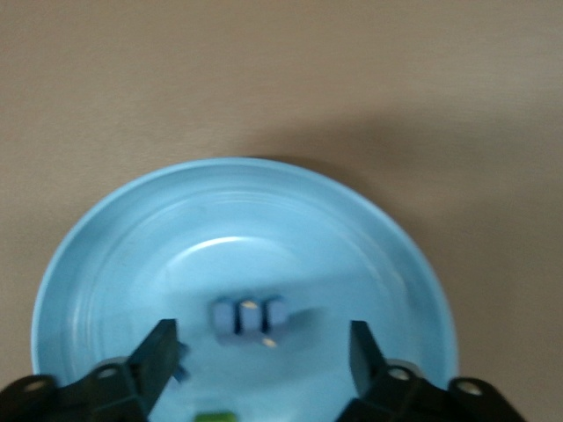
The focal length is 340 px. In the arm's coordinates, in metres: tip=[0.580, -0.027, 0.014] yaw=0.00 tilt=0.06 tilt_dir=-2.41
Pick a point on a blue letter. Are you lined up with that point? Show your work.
Blue letter: at (249, 318)
Spot straight below the gripper: (264, 337)
Offset right in the picture ≈ -0.008 m
Offset up in the picture ≈ 0.009 m
Picture right, in the arm's axes = (cos(yaw), sin(yaw)) = (cos(0.00), sin(0.00)) = (1.000, 0.000)
Picture up, in the arm's axes = (-sin(yaw), cos(yaw)) = (0.000, 1.000)
Move = offset right × picture right + offset up × picture up = -0.008 × (1.000, 0.000) + 0.009 × (0.000, 1.000) = (-0.008, 0.009) m
Target = tip + move = (0.580, -0.027) + (-0.008, 0.009) = (0.572, -0.018) m
Length of the move = √((-0.008)² + 0.009²) = 0.012 m
Lined up (within 0.02 m)? 0.012 < 0.02, so yes
